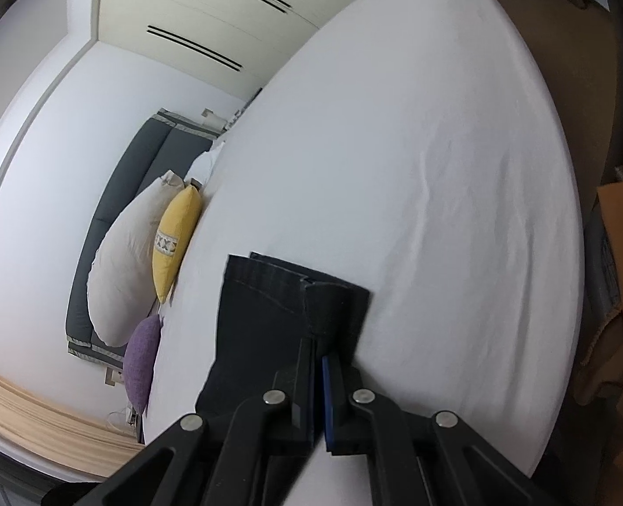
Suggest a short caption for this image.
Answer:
Gripper at folded black cloth on bed
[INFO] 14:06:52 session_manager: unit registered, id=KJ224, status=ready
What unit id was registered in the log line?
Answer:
KJ224
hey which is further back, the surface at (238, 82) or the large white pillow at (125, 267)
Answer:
surface at (238, 82)
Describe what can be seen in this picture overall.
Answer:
A gripper reaches over a bed covered with a white sheet, with a folded black cloth at its jaws. Pale, yellow and purple cushions rest near a dark grey padded headboard. White walls and pale cabinet fronts are visible behind the bed.
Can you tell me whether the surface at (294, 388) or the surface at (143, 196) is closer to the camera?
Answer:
surface at (294, 388)
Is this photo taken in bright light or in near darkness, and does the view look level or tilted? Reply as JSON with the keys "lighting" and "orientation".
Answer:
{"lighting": "bright", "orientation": "tilted"}
